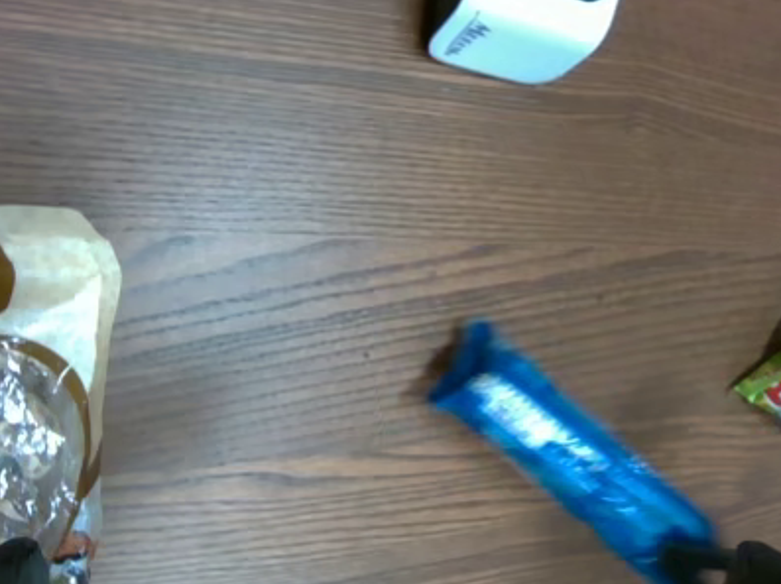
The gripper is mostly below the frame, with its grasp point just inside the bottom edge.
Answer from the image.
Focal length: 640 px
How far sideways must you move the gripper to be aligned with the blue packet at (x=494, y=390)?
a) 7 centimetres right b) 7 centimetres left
a)
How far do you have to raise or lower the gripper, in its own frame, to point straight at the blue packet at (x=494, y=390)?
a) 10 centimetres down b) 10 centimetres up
a)
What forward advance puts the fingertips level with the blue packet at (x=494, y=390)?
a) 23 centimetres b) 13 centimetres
a)
